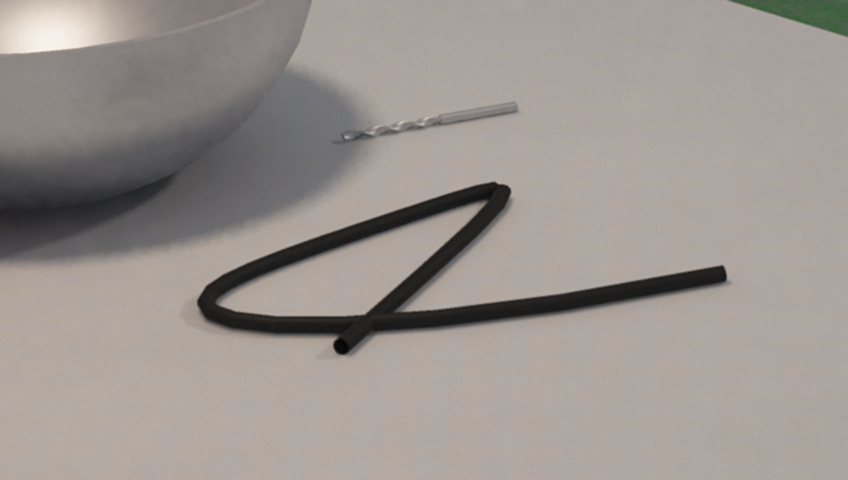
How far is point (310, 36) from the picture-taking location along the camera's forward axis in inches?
46.79

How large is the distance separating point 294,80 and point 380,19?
0.233 ft

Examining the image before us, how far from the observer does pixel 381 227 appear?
3.298ft

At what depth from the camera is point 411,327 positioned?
3.074ft

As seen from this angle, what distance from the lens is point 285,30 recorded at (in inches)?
40.16

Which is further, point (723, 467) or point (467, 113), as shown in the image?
point (467, 113)

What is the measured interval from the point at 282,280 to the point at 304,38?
227 mm

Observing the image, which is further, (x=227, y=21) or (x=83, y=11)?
(x=83, y=11)

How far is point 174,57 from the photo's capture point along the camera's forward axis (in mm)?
982

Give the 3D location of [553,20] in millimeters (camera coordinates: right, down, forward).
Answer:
(47, -80, 1195)

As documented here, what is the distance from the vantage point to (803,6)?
11.124ft

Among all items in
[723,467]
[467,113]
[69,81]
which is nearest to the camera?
[723,467]

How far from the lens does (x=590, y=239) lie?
0.997 meters

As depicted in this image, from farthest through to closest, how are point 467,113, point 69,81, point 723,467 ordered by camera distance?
point 467,113 > point 69,81 > point 723,467

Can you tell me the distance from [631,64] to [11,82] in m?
0.264

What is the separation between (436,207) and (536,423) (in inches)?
6.10

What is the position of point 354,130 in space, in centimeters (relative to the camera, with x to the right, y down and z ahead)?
(-2.3, -3.6, 108.4)

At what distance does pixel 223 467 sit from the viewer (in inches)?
33.84

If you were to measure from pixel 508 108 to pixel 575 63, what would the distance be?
0.056 meters

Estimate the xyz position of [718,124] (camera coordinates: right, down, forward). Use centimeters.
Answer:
(9.8, -3.8, 108.6)

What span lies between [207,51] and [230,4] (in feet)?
0.402

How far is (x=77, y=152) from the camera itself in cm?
99.0

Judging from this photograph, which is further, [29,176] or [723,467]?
[29,176]
